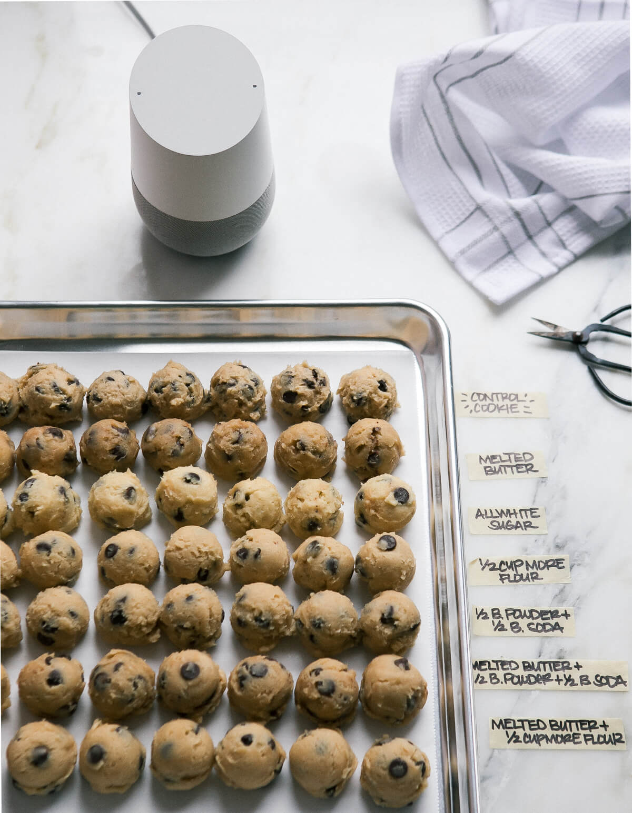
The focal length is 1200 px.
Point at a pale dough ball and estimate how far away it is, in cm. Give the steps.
Location: (40, 758)
Edges: (28, 793), (53, 723)
Size in the image = sqrt((53 - 28)^2 + (793 - 723)^2) = 74 px
Actual size: about 4.1 cm
Distance from the camera = focal length * actual size / size in the image = 1200 * 4.1 / 74 = 66.5 cm
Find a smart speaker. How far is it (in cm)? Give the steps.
Location: (199, 141)
Edges: (189, 25), (209, 256)
Size in the image = sqrt((209 - 189)^2 + (256 - 25)^2) = 232 px
Actual size: about 14.6 cm
Distance from the camera = focal length * actual size / size in the image = 1200 * 14.6 / 232 = 75.5 cm
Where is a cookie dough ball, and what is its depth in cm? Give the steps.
Location: (121, 685)
Edges: (116, 719), (127, 650)
Size in the image = sqrt((127 - 116)^2 + (719 - 650)^2) = 70 px
Actual size: about 3.9 cm
Distance from the camera = focal length * actual size / size in the image = 1200 * 3.9 / 70 = 66.9 cm
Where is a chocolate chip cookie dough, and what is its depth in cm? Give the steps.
Location: (51, 685)
Edges: (20, 699), (83, 671)
Size in the image = sqrt((83 - 20)^2 + (699 - 671)^2) = 69 px
Actual size: about 3.9 cm
Distance from the camera = focal length * actual size / size in the image = 1200 * 3.9 / 69 = 67.8 cm
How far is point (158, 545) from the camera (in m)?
0.738
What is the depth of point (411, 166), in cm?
88.9
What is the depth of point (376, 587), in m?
0.714
